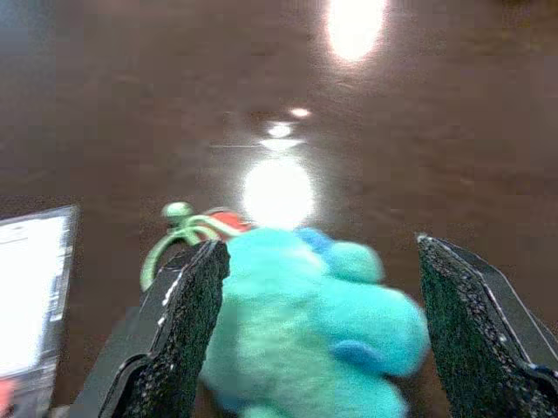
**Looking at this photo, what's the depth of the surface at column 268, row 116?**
23.3 cm

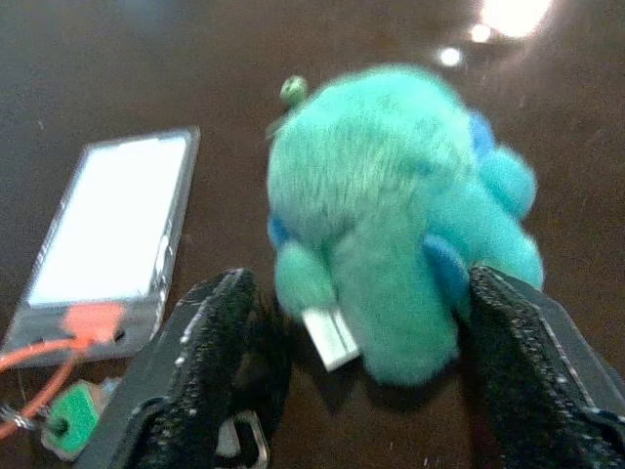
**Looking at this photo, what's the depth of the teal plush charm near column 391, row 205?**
10.4 cm

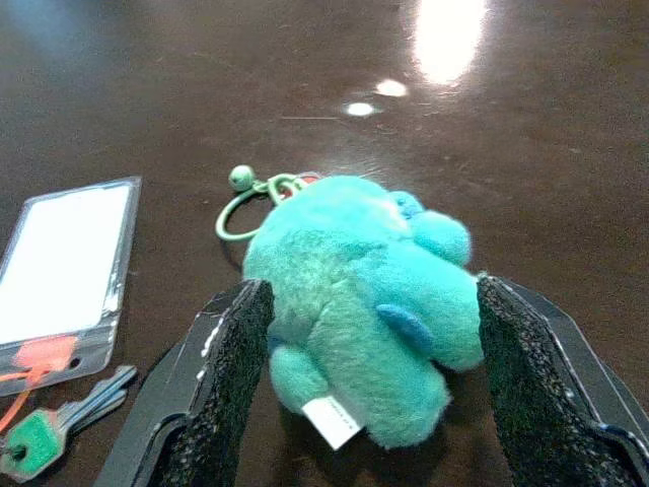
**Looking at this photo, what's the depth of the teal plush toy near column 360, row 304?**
12.2 cm

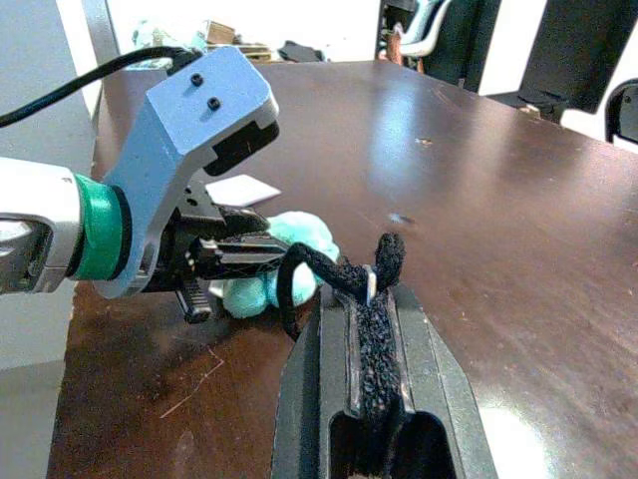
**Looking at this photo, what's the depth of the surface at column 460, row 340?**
25.1 cm

